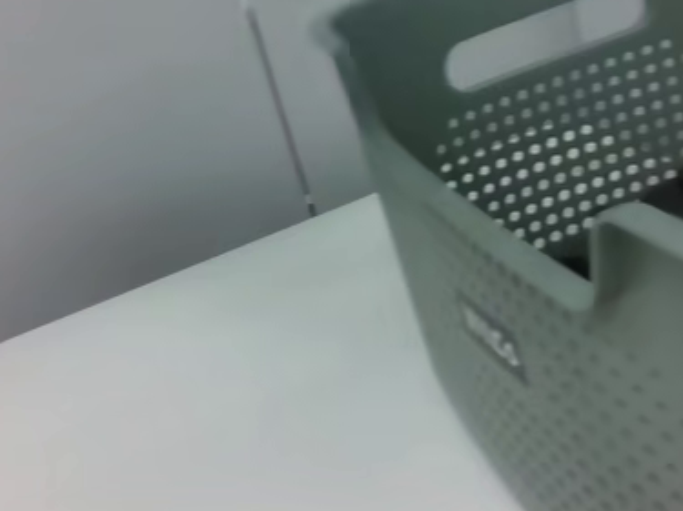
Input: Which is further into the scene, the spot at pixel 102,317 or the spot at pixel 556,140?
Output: the spot at pixel 102,317
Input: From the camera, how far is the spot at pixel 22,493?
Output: 58.1 cm
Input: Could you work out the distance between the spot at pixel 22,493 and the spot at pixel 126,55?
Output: 35.3 cm
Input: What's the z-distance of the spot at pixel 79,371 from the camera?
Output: 67.8 cm
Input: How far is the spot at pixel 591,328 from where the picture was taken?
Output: 30.8 cm
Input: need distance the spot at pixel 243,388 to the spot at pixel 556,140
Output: 21.7 cm
